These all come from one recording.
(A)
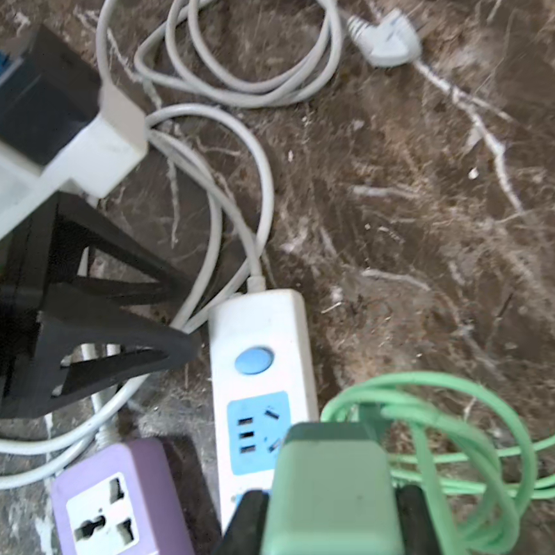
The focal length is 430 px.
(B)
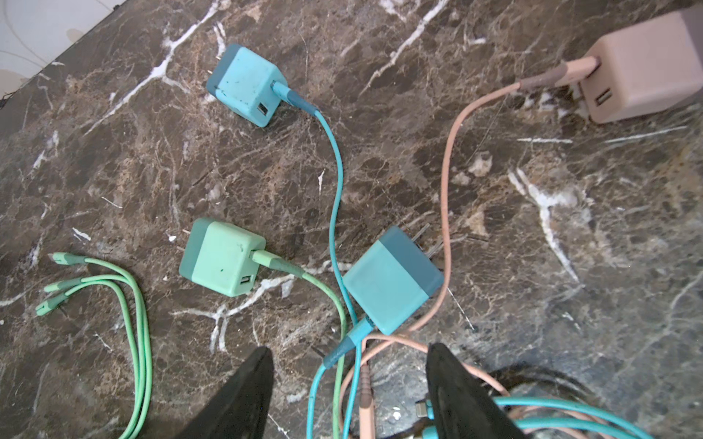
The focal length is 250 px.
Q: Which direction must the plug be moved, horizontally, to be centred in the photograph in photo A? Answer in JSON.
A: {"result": "left"}
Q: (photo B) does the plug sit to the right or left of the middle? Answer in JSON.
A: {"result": "left"}
